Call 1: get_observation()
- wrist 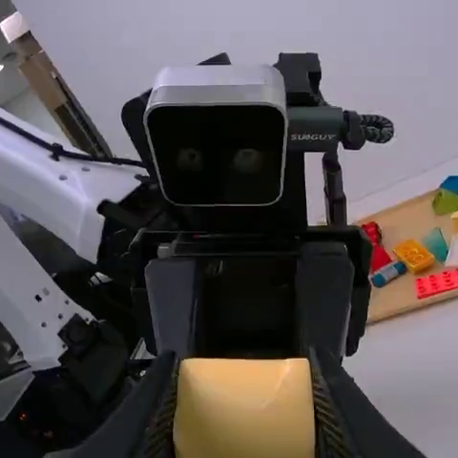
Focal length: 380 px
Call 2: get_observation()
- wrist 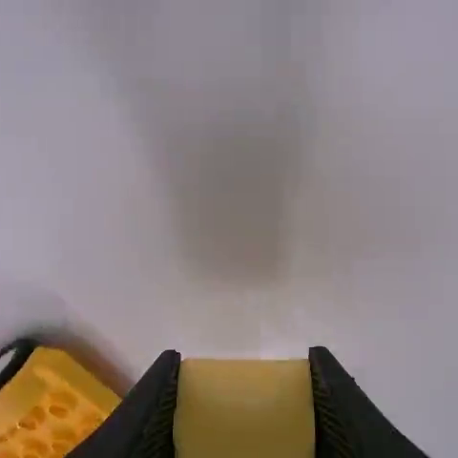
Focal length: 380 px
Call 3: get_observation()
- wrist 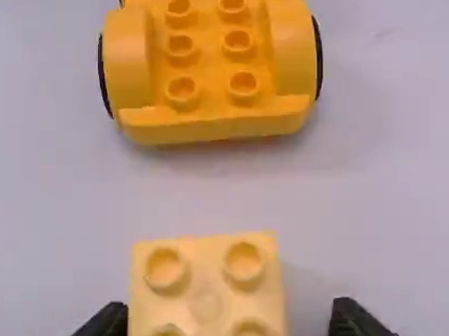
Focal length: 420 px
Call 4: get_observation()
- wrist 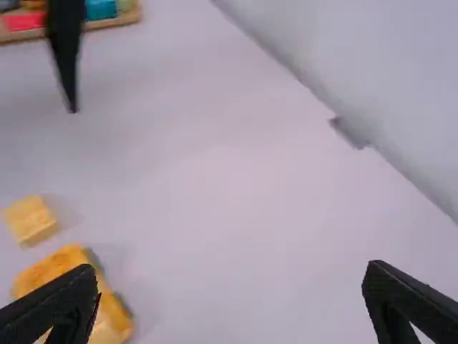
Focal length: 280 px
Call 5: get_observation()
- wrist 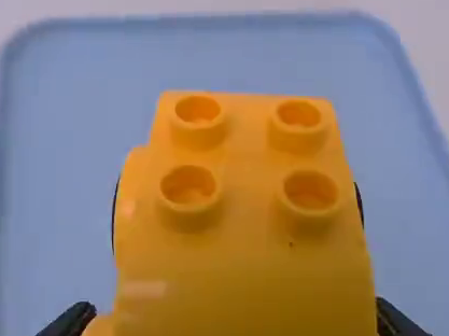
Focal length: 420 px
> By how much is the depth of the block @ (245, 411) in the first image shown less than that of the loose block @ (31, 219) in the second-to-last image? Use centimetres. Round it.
17 cm.
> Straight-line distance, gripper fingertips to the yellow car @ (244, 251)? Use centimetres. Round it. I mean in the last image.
Around 4 cm.
